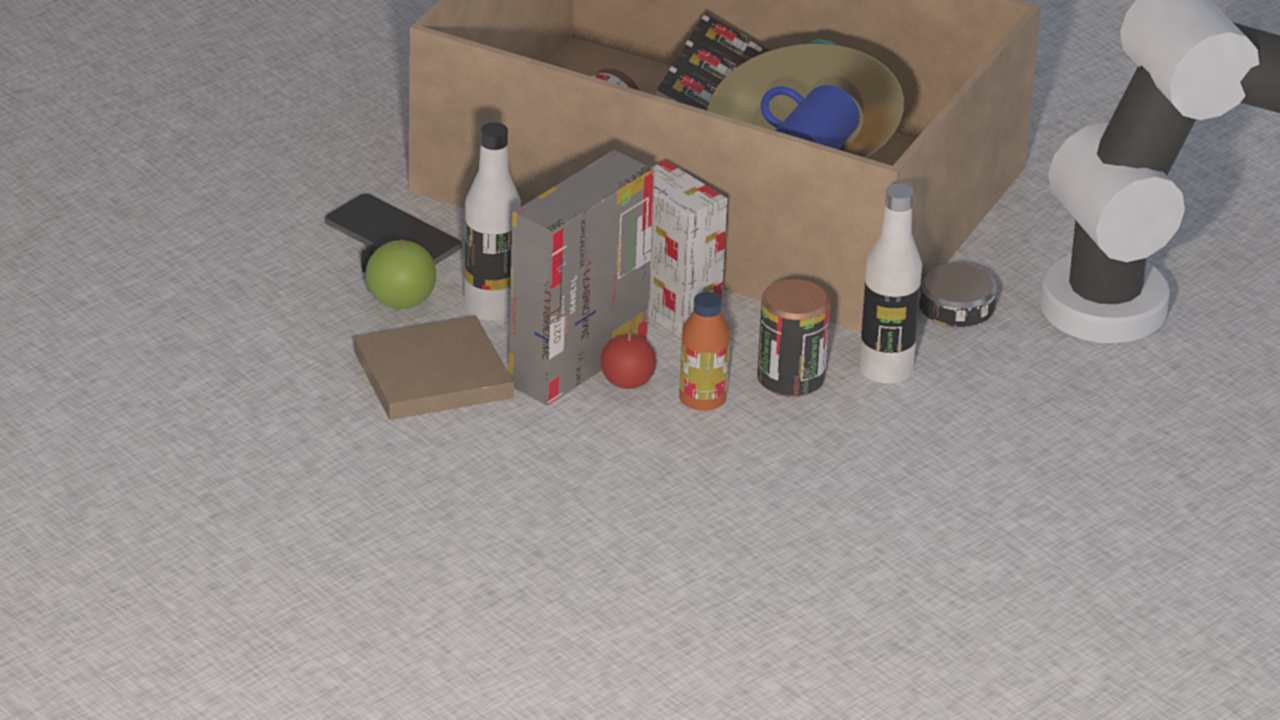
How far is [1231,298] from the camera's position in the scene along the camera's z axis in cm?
537.1

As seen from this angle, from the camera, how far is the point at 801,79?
5.45 metres

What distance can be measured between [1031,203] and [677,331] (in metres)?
0.50

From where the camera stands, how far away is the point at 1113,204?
518.3cm

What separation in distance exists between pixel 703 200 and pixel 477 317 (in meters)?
0.28

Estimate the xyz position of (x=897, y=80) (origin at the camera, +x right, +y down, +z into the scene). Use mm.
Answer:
(301, -327, 5587)

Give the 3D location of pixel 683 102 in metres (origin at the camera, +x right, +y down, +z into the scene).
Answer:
(0.049, -0.293, 5.439)

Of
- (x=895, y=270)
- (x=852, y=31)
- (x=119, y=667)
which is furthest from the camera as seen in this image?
(x=852, y=31)

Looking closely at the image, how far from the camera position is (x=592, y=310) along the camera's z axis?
5.15 m

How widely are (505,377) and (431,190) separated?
391mm

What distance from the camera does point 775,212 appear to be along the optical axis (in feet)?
17.26

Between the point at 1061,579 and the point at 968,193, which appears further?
the point at 968,193

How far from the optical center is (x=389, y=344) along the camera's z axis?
520.6 cm

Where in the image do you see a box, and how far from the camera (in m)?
(683, 245), 5.203 m

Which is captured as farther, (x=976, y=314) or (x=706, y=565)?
(x=976, y=314)

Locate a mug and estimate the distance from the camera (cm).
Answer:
(816, 115), 529.2 cm

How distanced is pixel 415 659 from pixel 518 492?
0.30 m

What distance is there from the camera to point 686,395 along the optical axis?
515.9cm

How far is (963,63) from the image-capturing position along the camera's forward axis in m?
5.53
